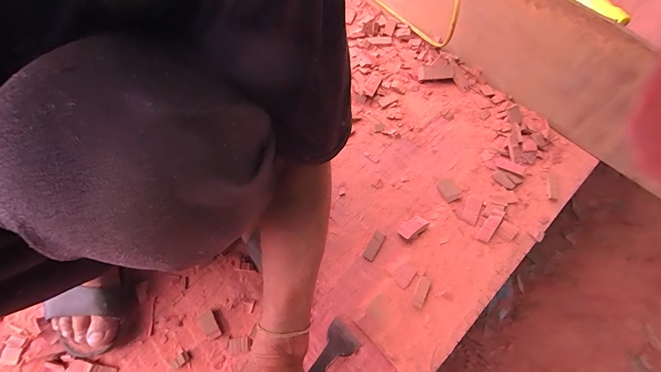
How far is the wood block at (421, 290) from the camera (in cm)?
46.6
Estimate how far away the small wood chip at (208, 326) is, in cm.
45.4
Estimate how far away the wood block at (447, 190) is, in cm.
55.3
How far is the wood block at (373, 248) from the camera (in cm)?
51.3
